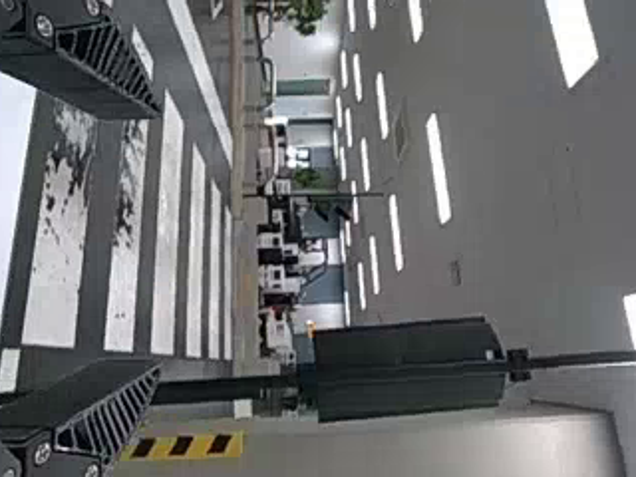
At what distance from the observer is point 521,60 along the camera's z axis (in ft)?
10.113

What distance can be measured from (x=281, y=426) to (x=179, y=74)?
3.390 meters

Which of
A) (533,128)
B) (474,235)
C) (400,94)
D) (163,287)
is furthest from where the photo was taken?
(400,94)

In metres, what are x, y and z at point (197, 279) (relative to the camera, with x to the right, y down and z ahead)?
(-1.258, 0.426, 4.520)

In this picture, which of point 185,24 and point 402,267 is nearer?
point 185,24

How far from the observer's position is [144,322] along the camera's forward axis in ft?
9.870

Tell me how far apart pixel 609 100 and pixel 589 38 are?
338 mm

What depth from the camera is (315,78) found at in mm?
9632

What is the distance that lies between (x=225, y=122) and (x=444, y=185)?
3620 millimetres

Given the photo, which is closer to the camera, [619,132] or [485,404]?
[485,404]

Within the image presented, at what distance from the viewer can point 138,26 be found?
3.118 metres

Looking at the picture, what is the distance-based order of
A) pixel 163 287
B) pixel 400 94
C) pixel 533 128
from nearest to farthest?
pixel 533 128
pixel 163 287
pixel 400 94

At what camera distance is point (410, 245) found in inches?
246.99

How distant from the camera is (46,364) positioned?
74.49 inches

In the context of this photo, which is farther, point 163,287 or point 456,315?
point 456,315

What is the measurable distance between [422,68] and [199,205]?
3.229m

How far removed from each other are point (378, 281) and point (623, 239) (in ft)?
21.059

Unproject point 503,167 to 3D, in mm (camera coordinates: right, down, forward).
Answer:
(1467, -559, 3394)

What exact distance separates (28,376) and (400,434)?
1.699 metres

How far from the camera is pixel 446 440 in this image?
2.149 metres

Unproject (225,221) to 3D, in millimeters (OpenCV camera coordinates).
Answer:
(-1333, -245, 6238)

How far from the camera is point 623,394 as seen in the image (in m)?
2.126

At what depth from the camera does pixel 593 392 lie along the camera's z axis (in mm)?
2351
